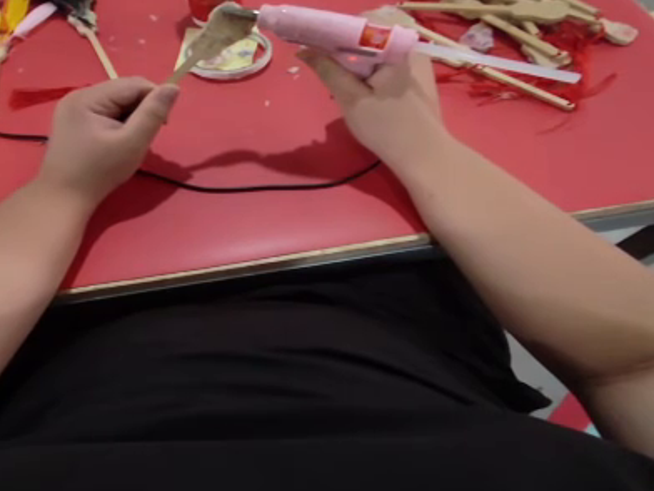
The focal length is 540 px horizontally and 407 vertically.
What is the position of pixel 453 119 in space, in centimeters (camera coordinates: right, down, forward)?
(10.9, -15.1, 51.8)

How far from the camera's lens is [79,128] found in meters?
0.365

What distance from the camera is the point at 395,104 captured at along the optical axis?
0.388 metres

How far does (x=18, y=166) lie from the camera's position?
45.6 centimetres

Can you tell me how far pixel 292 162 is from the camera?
46.9 cm

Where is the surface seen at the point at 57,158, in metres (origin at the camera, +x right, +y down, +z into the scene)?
(-0.193, -0.083, 0.363)

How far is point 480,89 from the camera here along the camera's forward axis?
1.743 ft

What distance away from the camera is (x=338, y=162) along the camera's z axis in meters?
0.475

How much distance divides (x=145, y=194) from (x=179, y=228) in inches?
6.35

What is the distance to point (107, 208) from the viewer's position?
16.44 inches

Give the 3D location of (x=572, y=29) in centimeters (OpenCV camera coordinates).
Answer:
(23.2, -27.9, 57.9)

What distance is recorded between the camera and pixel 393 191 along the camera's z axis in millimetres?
464

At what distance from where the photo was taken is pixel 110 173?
38.1 cm
